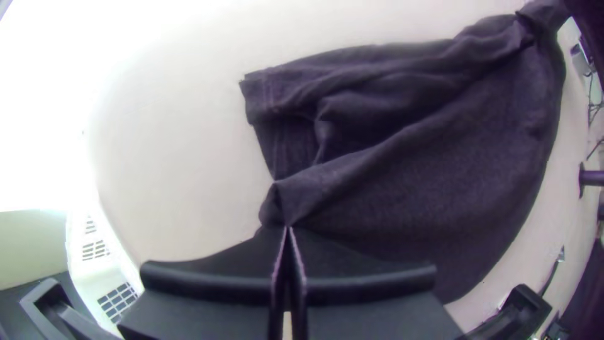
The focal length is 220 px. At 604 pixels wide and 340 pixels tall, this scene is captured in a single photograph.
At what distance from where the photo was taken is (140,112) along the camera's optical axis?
0.22m

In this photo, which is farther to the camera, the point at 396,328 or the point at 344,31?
the point at 344,31

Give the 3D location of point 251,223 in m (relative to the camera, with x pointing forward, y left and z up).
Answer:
(0.187, 0.031, -0.043)

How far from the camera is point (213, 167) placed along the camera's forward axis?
0.20m

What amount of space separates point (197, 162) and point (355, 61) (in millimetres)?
170

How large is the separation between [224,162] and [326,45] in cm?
14.6

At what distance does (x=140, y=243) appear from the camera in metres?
0.22

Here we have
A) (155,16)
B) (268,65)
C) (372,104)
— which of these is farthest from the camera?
(155,16)

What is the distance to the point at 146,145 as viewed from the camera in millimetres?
214

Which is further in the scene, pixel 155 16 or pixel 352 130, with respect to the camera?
pixel 155 16

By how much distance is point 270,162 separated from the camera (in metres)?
0.18

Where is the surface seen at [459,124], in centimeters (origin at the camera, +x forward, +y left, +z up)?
(13.9, -14.8, 4.3)

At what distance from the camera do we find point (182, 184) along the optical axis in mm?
202

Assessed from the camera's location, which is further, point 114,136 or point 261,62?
point 114,136

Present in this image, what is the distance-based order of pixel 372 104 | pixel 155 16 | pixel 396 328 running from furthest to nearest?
pixel 155 16 > pixel 372 104 > pixel 396 328

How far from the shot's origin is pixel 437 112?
0.468ft

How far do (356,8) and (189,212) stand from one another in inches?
10.78

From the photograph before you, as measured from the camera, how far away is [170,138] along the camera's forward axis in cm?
20.6

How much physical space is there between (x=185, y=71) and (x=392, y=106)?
21.3 cm

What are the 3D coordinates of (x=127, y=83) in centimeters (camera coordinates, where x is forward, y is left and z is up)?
(22.7, 22.7, 12.9)

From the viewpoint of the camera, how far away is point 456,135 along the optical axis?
0.14 m

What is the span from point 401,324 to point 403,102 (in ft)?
0.52

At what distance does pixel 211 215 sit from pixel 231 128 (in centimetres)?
8.4
